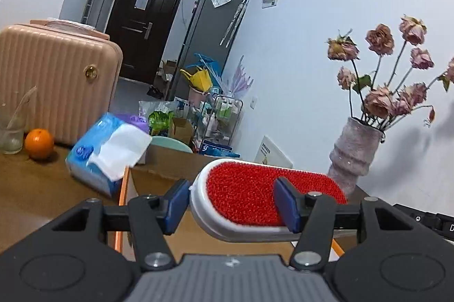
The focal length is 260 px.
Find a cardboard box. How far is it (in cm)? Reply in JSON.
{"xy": [182, 130], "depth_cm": 243.8}
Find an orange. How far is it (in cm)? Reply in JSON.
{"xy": [38, 142], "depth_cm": 38.4}
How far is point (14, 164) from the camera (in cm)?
34.5
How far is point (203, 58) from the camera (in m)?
2.74
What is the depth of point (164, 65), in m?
4.35
